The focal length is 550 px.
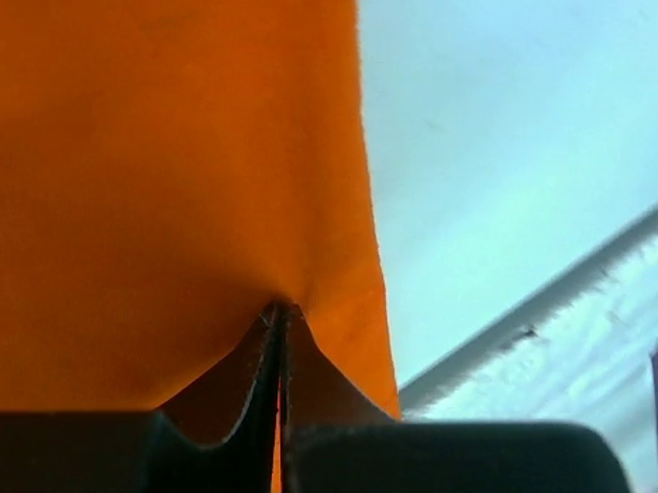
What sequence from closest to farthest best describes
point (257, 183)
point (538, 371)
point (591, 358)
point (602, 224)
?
point (257, 183), point (602, 224), point (538, 371), point (591, 358)

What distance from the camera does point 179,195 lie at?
0.11m

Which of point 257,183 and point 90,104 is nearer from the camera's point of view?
point 90,104

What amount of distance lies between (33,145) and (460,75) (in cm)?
9.5

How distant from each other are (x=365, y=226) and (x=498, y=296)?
0.280 ft

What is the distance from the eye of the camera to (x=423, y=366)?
20.9 cm

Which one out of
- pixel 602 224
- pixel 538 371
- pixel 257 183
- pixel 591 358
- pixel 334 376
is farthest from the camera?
pixel 591 358

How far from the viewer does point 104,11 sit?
0.291 ft

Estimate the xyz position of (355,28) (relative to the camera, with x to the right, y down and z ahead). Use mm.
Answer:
(5, -44, 111)

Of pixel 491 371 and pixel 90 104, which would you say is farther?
pixel 491 371

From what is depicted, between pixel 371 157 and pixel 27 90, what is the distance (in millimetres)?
75

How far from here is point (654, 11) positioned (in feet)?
0.51

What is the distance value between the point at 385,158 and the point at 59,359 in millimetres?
91

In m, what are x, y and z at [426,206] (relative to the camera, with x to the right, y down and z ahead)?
(0.027, -0.011, 0.154)

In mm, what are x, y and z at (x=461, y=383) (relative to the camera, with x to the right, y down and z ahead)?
(52, 54, 217)

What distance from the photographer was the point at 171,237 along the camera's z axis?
0.12m

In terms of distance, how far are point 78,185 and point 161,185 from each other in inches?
0.62

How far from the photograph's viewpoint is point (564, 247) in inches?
8.19

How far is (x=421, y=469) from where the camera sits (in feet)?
0.10

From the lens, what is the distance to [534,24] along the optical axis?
13.5cm

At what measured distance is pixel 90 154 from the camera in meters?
0.10

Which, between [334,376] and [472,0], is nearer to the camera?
[334,376]
